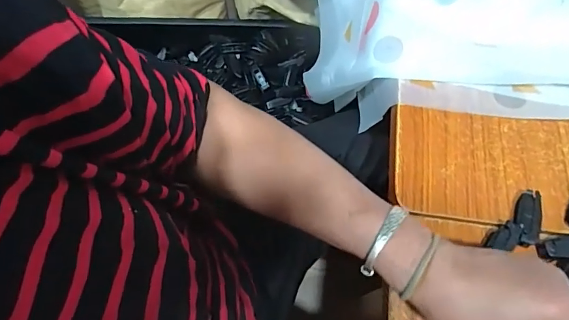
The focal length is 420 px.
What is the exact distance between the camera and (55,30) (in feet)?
0.683

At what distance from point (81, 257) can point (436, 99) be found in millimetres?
360

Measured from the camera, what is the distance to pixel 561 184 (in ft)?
1.284

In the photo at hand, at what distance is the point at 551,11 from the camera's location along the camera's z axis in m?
0.422

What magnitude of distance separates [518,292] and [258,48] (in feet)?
2.163

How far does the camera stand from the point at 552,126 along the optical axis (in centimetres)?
41.3

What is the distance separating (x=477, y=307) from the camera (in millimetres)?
263

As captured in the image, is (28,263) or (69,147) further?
(69,147)

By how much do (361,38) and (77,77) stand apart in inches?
13.74

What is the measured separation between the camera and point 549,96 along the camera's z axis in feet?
1.405

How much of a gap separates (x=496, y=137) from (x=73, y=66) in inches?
14.74

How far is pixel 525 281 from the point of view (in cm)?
26.4

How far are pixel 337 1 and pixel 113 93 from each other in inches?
16.67

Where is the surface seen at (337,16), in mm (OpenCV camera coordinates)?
(74, -198, 568)

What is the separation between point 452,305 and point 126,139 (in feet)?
0.736

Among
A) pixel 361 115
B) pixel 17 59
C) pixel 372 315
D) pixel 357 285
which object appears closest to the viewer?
pixel 17 59

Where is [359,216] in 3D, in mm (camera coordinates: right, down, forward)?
(53, 39, 300)

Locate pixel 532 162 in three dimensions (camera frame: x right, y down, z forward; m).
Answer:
(0.236, 0.002, 0.401)

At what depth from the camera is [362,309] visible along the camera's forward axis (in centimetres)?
83.5

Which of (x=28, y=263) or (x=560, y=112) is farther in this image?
(x=560, y=112)

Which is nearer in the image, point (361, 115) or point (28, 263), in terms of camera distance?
point (28, 263)

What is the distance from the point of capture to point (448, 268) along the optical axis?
0.272 m

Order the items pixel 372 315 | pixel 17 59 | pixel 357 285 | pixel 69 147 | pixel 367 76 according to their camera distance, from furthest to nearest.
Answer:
pixel 357 285 > pixel 372 315 > pixel 367 76 > pixel 69 147 > pixel 17 59
